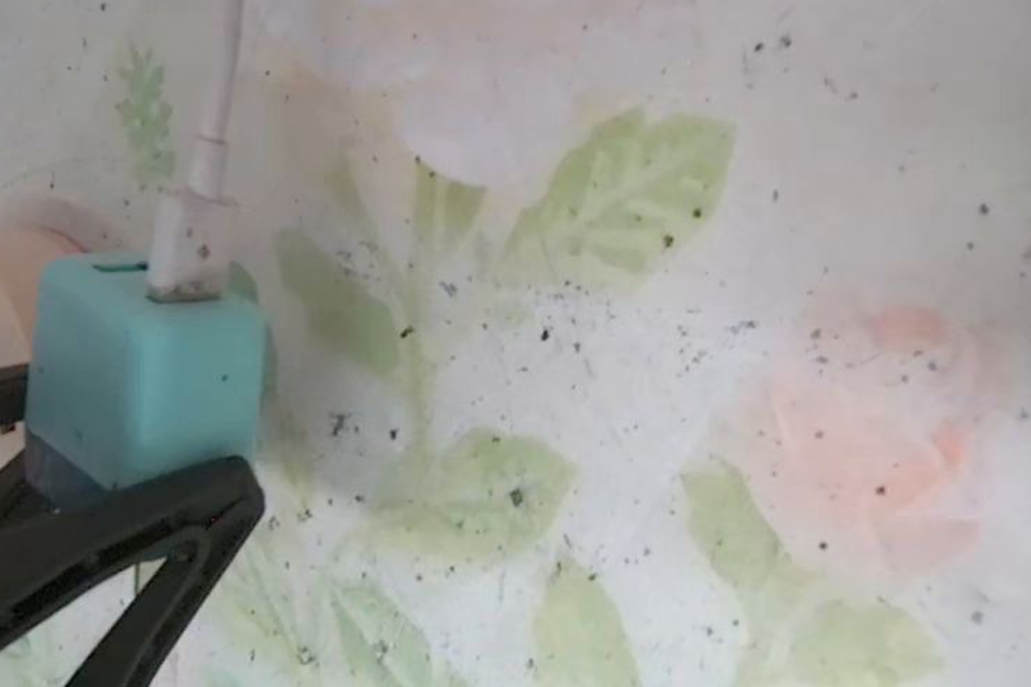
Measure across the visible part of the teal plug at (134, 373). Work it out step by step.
Real size ≈ 4.4 cm
Edges: (31, 360), (261, 389)
Apparent size = √((261 − 31)² + (389 − 360)²) = 232 px
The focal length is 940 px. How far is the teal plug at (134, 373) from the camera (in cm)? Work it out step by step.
Depth = focal length × real size ÷ apparent size = 940 × 4.4 ÷ 232 = 17.8 cm
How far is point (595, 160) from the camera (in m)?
0.185
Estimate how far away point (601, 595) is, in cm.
19.3
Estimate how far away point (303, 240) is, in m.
0.224
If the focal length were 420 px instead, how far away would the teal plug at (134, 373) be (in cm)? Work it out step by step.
Depth = focal length × real size ÷ apparent size = 420 × 4.4 ÷ 232 = 8.0 cm
